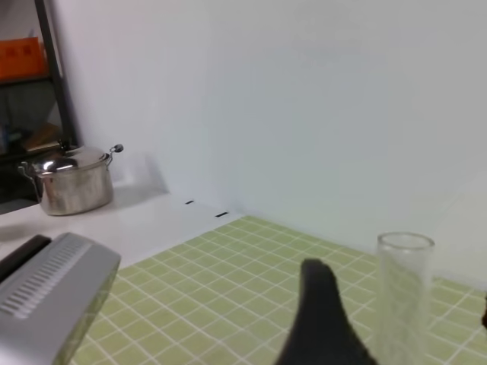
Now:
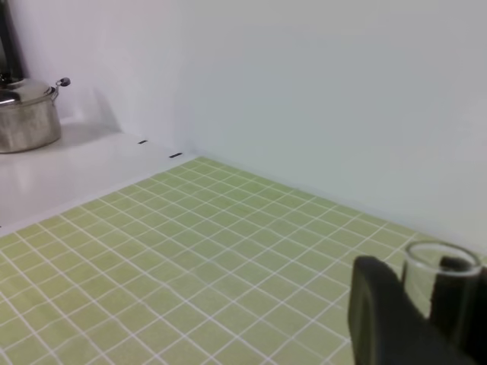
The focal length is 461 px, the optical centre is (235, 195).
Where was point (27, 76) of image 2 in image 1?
[81, 143]
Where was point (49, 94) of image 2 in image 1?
[103, 160]
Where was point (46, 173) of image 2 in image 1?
[101, 234]
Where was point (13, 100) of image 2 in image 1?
[71, 166]
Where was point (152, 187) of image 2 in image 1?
[201, 245]
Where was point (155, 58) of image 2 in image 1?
[203, 124]
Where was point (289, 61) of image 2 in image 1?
[334, 123]
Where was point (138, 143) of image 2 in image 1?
[185, 203]
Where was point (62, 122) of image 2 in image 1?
[114, 185]
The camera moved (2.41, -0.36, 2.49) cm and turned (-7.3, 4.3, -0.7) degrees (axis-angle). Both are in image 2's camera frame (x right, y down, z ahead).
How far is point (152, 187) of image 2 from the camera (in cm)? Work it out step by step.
Match in image 1: (201, 245)
Lens distortion: small
With the camera's turn undone = (201, 245) rotated by (7.3, -4.3, 0.7) degrees = (166, 186)
Disparity in x = 166 - 152 = 14 px
Pixels from centre = 166 - 235 = -69 px
Depth = (focal length × move right - pixels from centre × move ahead) / disparity = (461 × 2.41 - (-69) × 2.49) / 14 = (1111.01 - (-171.81)) / 14 = 1282.82 / 14 = 91.6 cm
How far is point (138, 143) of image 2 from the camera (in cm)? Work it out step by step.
Match in image 1: (185, 203)
Lens distortion: small
With the camera's turn undone = (185, 203) rotated by (7.3, -4.3, 0.7) degrees = (149, 143)
Disparity in x = 149 - 138 = 11 px
Pixels from centre = 149 - 235 = -86 px
Depth = (focal length × move right - pixels from centre × move ahead) / disparity = (461 × 2.41 - (-86) × 2.49) / 11 = (1111.01 - (-214.14)) / 11 = 1325.15 / 11 = 120.5 cm
